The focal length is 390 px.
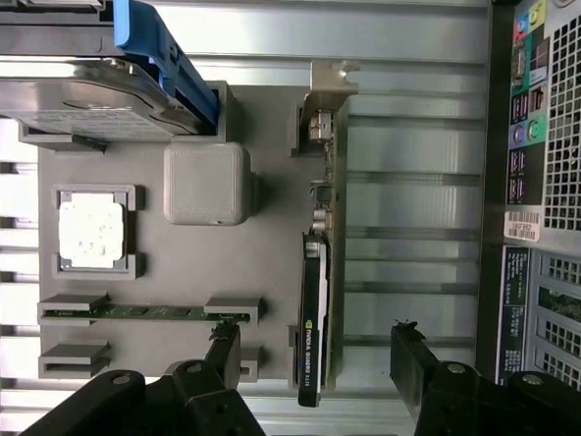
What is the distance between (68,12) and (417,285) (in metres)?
0.253

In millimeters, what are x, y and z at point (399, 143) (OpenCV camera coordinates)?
(78, -53, 274)

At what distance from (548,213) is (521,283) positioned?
6.6 cm

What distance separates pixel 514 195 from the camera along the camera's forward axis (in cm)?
24.8

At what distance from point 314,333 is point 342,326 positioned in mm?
84

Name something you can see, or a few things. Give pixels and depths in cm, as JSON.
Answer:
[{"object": "hard drive", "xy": [80, 100], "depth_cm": 15.5}]

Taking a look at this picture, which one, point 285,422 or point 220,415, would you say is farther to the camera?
point 285,422

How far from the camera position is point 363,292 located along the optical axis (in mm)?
280

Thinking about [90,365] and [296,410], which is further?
[296,410]

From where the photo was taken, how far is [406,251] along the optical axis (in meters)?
0.278

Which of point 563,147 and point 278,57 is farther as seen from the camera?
point 278,57

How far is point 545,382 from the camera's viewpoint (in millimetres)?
98

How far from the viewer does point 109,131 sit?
0.737 ft

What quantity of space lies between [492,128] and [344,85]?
6.11 inches

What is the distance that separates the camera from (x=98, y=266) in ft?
0.852

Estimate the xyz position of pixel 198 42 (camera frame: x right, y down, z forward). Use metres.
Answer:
(-0.065, -0.125, 0.274)

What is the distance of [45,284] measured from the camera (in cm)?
27.6

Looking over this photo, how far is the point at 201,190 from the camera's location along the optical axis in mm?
132
